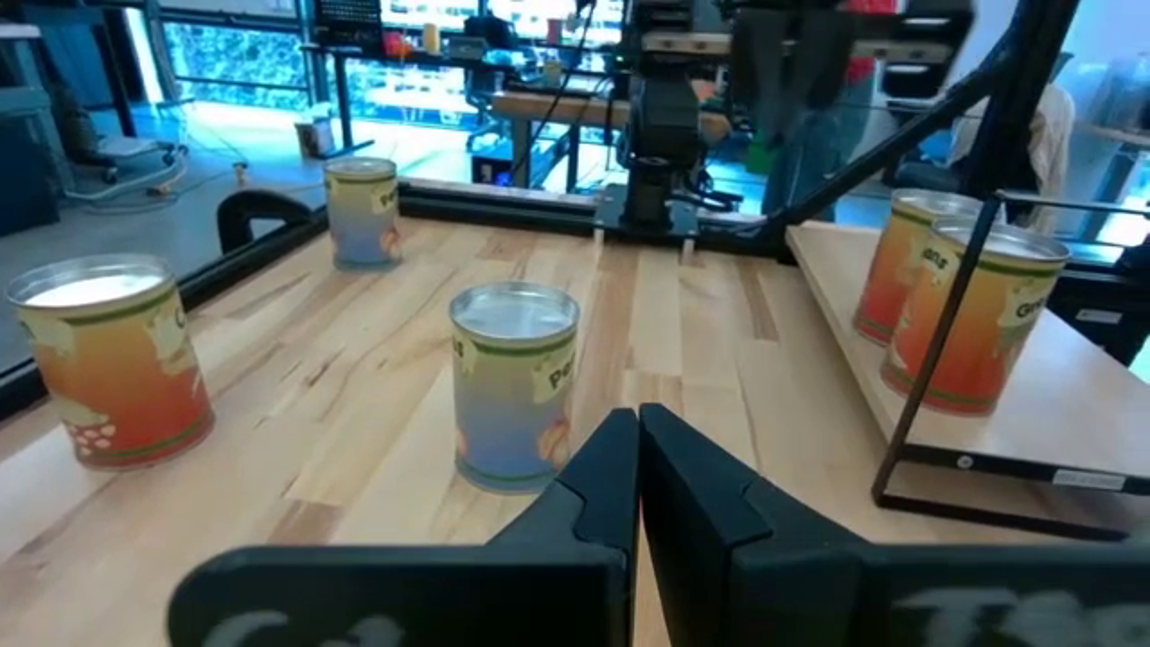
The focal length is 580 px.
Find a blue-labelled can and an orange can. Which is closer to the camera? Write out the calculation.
Blue-labelled can: pixel (362, 180), depth ≈ 52.9 cm
Orange can: pixel (920, 205), depth ≈ 38.2 cm
Depths: 38.2 < 52.9
Answer: orange can
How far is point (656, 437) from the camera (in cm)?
9.1
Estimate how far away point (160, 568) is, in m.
0.260
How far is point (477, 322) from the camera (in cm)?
29.0
